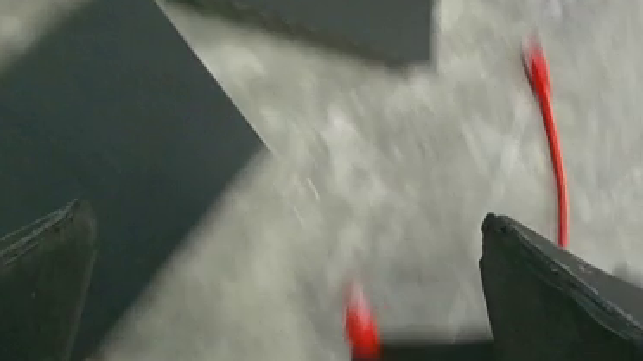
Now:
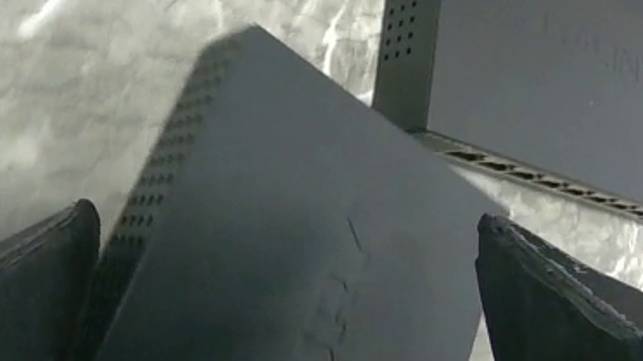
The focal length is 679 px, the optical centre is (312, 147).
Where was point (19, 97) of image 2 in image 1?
out of view
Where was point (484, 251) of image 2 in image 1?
on the gripper
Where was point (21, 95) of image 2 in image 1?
out of view
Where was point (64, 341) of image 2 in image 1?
on the gripper
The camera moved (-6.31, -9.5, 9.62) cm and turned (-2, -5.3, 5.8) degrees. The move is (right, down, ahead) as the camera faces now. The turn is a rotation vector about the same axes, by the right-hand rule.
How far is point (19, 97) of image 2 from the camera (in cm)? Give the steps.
Same point in image 1: out of view, so can't triangulate
Depth by eye ~ 14.8 cm
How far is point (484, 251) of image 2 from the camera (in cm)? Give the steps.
Same point in image 1: it moves with the camera, so can't triangulate
Depth by eye ~ 14.3 cm
